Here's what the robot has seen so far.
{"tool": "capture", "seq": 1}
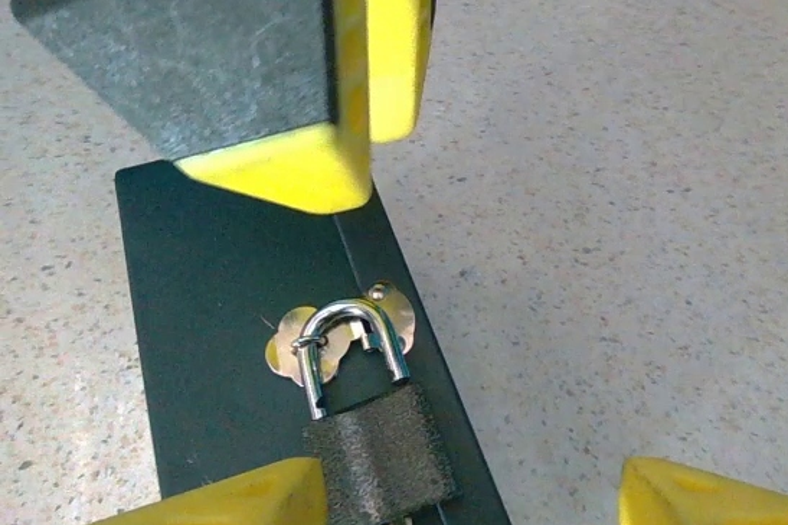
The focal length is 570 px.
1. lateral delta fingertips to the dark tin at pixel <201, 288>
left 7.5 cm
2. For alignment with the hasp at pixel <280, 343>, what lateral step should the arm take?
left 5.0 cm
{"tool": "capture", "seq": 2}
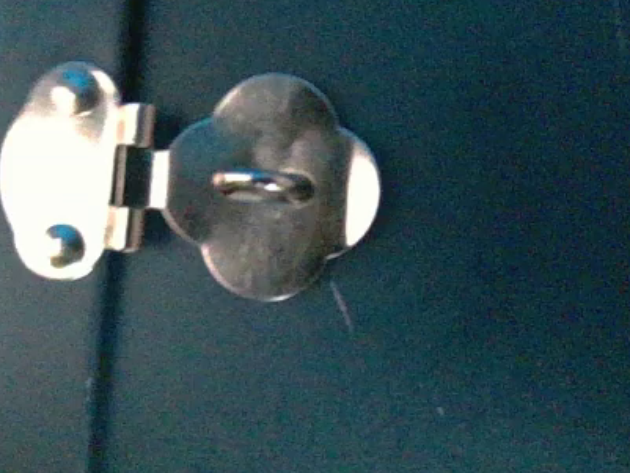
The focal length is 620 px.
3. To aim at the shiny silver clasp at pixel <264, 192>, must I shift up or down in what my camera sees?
up
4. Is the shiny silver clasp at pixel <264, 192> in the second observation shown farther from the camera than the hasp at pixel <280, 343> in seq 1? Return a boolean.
false
